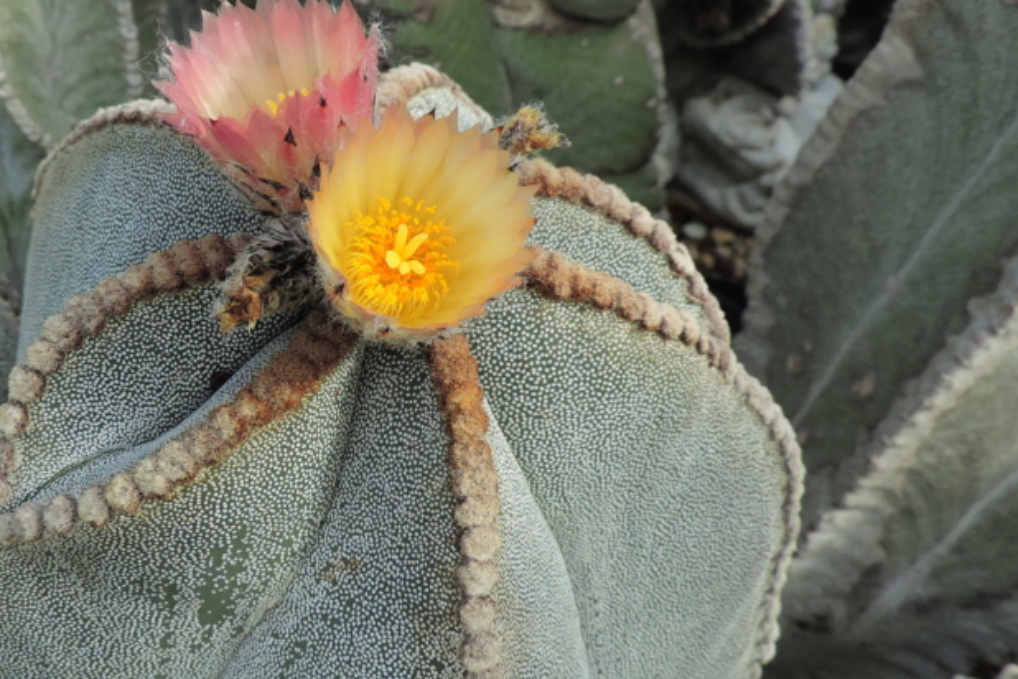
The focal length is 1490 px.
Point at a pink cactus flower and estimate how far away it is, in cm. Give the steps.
Pixel: (274, 91)
Opposite edges: (214, 159), (350, 4)
Size in pixels = sqrt((350 - 214)^2 + (159 - 4)^2) = 206 px
Physical size: about 3.5 cm
Distance = focal length * physical size / size in pixels = 1490 * 3.5 / 206 = 25.3 cm
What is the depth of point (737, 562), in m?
0.296
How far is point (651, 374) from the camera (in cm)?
27.1
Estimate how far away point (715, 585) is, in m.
0.293
